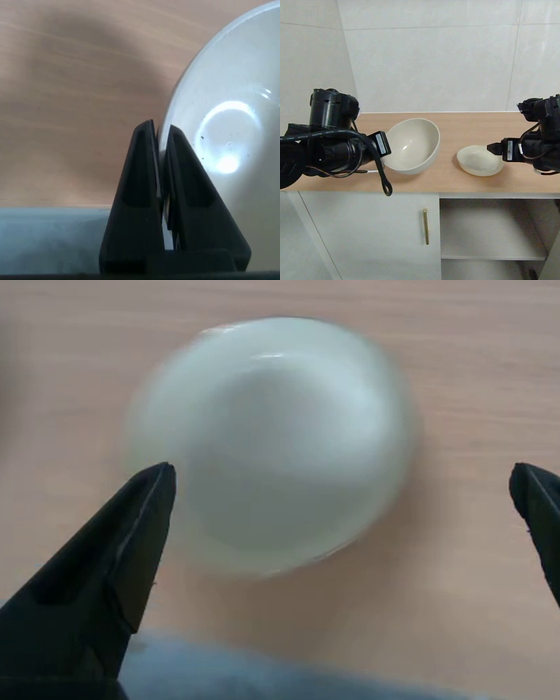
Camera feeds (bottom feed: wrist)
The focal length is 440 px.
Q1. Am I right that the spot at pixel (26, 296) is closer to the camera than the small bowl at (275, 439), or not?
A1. no

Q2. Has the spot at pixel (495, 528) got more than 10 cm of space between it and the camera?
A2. yes

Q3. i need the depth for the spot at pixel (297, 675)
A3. The camera is separated from the spot at pixel (297, 675) by 21.1 cm.

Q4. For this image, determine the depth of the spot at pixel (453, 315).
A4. The z-distance from the camera to the spot at pixel (453, 315) is 28.7 cm.

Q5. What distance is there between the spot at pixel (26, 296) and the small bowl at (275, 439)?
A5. Between the spot at pixel (26, 296) and the small bowl at (275, 439), the distance is 28.3 cm.

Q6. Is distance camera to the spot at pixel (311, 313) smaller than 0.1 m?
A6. no

